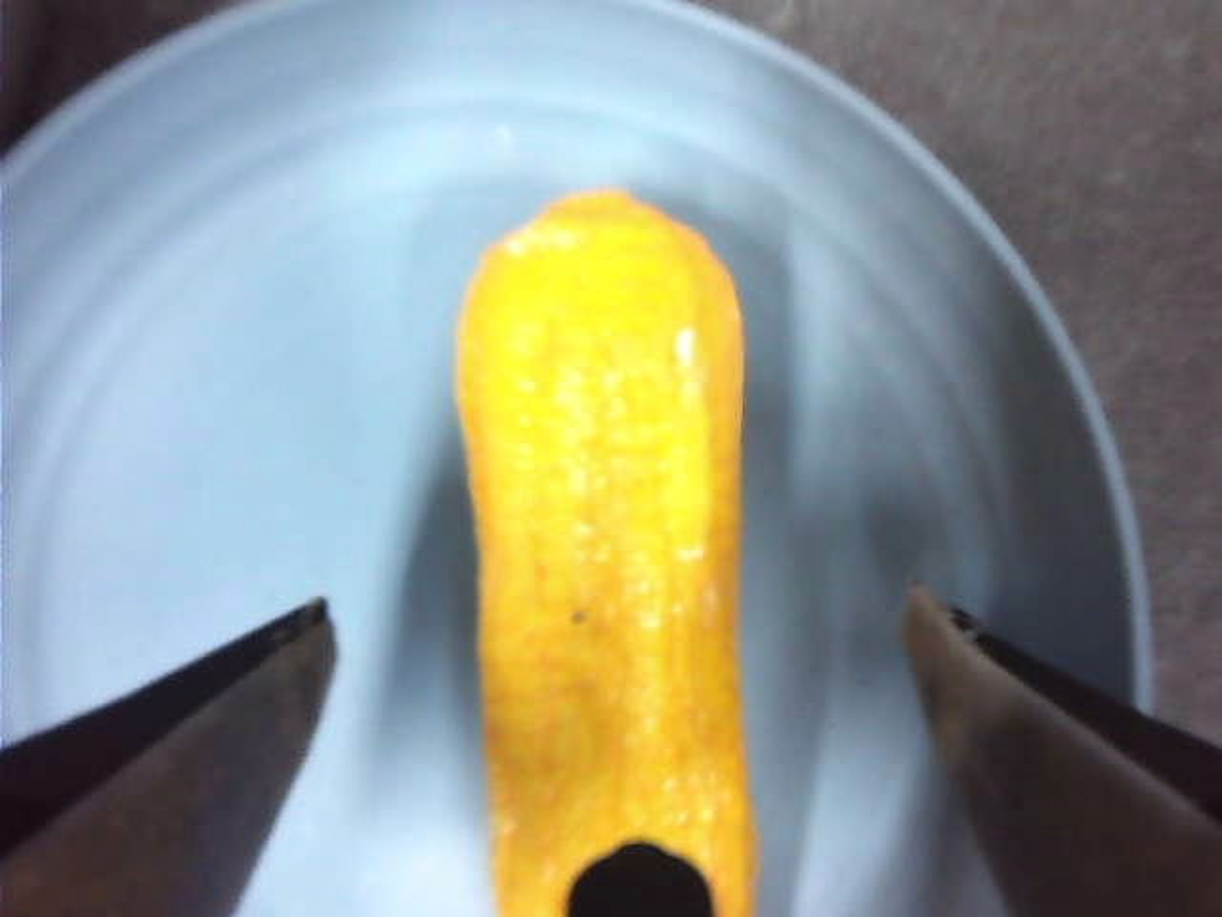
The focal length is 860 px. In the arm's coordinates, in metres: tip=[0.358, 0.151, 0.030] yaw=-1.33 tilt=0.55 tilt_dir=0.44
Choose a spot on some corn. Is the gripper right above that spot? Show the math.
Corn: pixel (602, 518)
Going straight down, the gripper lands at: (625, 622)
Offset right in the picture ≈ 0.000 m
Offset up in the picture ≈ 0.014 m
Picture right, in the arm's axes = (cos(yaw), sin(yaw)) = (cos(-1.33), sin(-1.33)) = (0.238, -0.971)
Picture up, in the arm's axes = (-sin(yaw), cos(yaw)) = (0.971, 0.238)
Move = offset right × picture right + offset up × picture up = 0.000 × (0.238, -0.971) + 0.014 × (0.971, 0.238) = (0.014, 0.003) m
Target = tip + move = (0.358, 0.151) + (0.014, 0.003) = (0.372, 0.154) m
Distance to move = √(0.014² + 0.003²) = 0.014 m
Lined up (within 0.02 m)? 0.014 < 0.02, so yes
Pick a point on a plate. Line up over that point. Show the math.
Plate: pixel (231, 344)
Going straight down, the gripper lands at: (625, 622)
Offset right in the picture ≈ -0.072 m
Offset up in the picture ≈ 0.047 m
Picture right, in the arm's axes = (cos(yaw), sin(yaw)) = (cos(-1.33), sin(-1.33)) = (0.238, -0.971)
Picture up, in the arm's axes = (-sin(yaw), cos(yaw)) = (0.971, 0.238)
Move = offset right × picture right + offset up × picture up = -0.072 × (0.238, -0.971) + 0.047 × (0.971, 0.238) = (0.029, 0.081) m
Target = tip + move = (0.358, 0.151) + (0.029, 0.081) = (0.387, 0.232) m
Distance to move = √(0.029² + 0.081²) = 0.086 m
Lined up already (within 0.02 m)? 0.086 ≥ 0.02, so no
